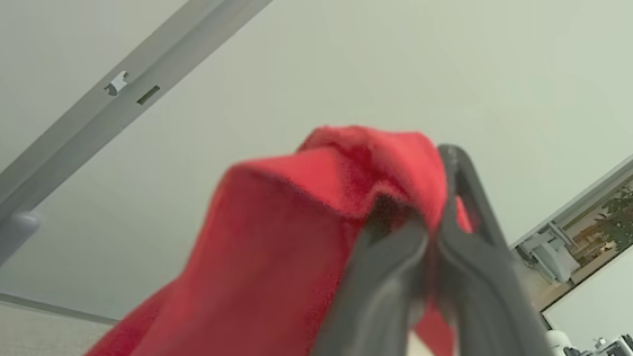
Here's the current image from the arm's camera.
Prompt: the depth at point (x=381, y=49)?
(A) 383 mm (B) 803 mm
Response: B

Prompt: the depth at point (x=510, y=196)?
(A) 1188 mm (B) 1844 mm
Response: A

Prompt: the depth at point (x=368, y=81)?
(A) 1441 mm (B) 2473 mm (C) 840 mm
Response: C

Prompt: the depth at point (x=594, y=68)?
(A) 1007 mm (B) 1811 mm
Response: A

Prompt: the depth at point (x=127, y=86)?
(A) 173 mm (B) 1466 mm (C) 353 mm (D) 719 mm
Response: D

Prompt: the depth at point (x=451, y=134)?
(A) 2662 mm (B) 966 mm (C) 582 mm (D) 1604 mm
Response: B

